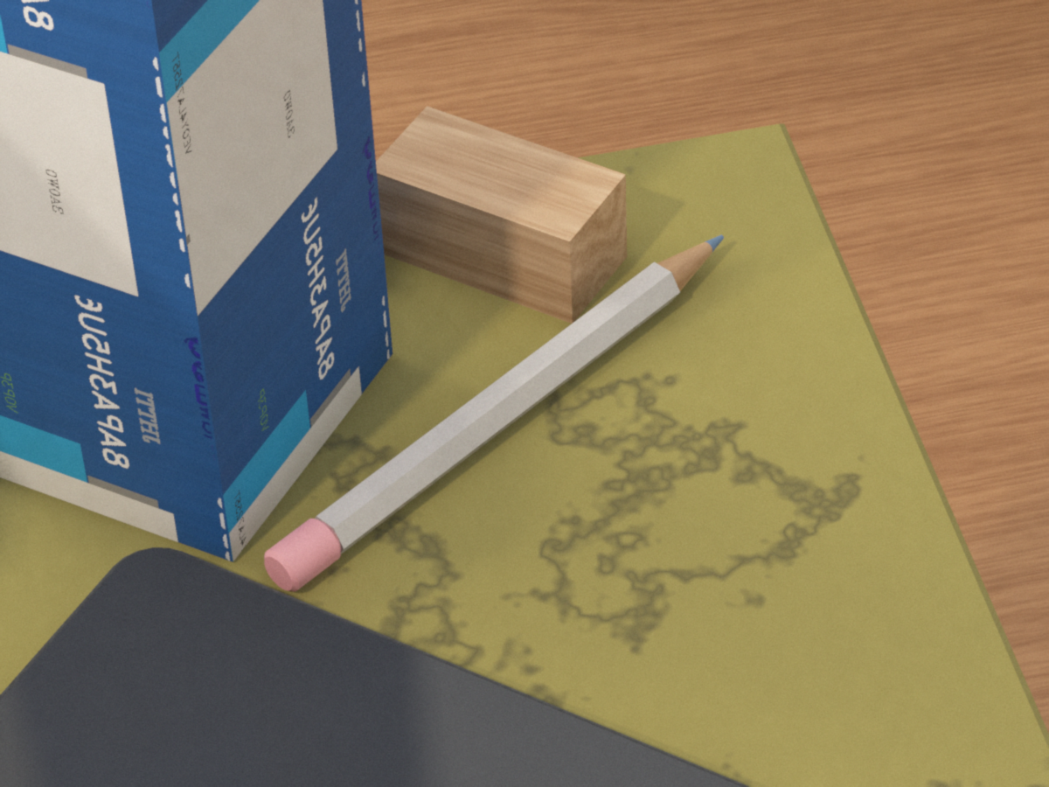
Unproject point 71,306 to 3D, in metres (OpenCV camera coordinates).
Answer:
(-0.094, -0.018, 0.674)

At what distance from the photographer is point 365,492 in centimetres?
70.8

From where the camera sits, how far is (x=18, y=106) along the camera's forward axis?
63.9 centimetres

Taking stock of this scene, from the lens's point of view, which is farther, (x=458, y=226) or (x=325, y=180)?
(x=458, y=226)

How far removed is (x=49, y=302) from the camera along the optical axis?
677 mm

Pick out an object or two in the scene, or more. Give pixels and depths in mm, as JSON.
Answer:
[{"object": "block", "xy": [502, 213], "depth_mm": 749}]

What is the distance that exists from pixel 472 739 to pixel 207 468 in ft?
0.275

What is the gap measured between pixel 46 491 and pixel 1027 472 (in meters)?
0.901

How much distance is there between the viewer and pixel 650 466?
72.5cm

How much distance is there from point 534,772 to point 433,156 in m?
0.175

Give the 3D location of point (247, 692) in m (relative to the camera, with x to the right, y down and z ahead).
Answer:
(-0.057, 0.062, 0.671)

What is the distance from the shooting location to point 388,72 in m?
1.792

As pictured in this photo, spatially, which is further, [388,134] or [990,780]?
[388,134]

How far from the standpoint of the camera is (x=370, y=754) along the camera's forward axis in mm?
658

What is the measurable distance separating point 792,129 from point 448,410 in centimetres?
102.7

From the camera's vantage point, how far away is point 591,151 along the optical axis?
1737mm

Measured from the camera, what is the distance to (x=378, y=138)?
1.751 m

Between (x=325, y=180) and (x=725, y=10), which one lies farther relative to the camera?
(x=725, y=10)
